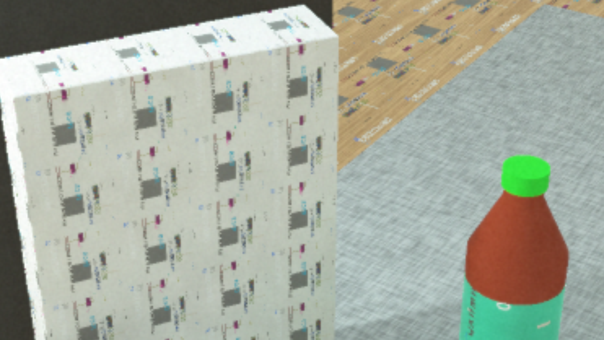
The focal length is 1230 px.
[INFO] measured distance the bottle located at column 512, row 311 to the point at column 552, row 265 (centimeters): 4.0
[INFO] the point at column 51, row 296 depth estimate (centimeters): 78.7
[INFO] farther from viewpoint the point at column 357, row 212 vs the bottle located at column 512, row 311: point at column 357, row 212
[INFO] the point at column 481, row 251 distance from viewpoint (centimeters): 80.0
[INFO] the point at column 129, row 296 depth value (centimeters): 81.2
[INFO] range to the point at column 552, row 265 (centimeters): 79.1
